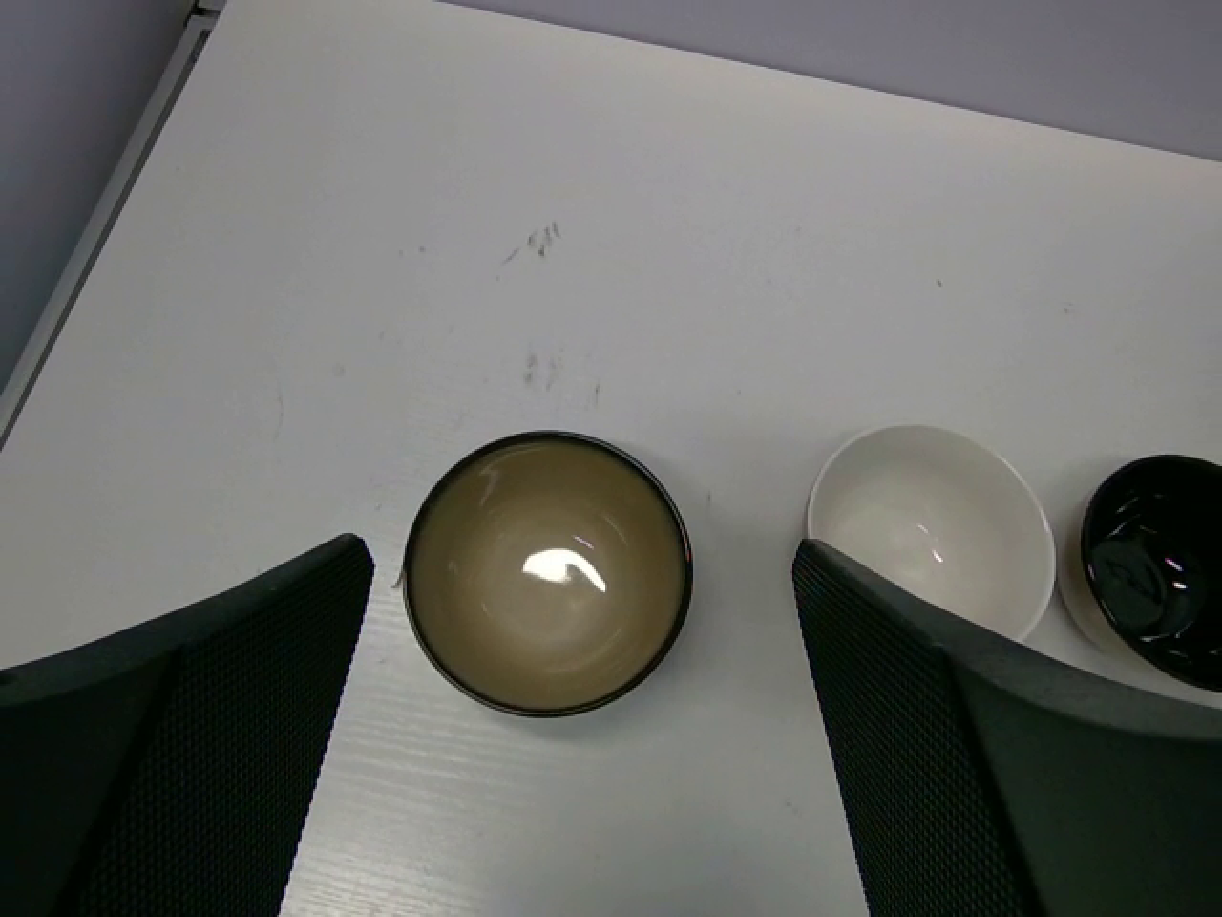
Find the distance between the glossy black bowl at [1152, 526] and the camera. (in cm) Its depth is about 39 cm.
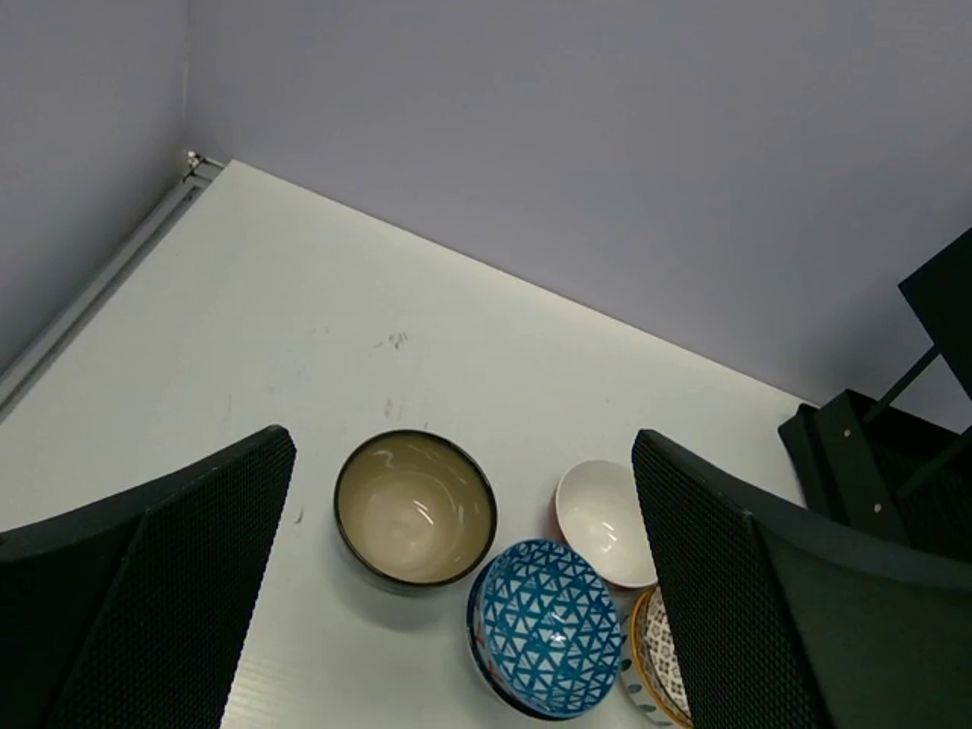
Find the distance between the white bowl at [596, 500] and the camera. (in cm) Its depth is about 55 cm.
